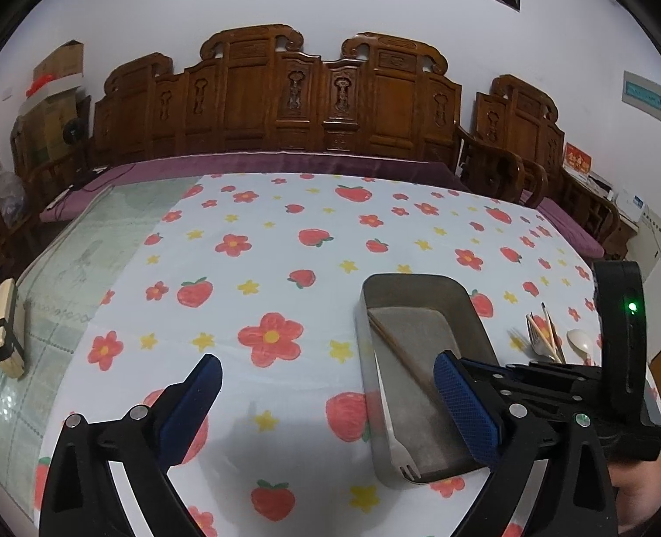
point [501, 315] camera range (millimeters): 319
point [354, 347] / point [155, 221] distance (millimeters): 441
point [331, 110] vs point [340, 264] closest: point [340, 264]
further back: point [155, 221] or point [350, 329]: point [155, 221]
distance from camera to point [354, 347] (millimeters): 272
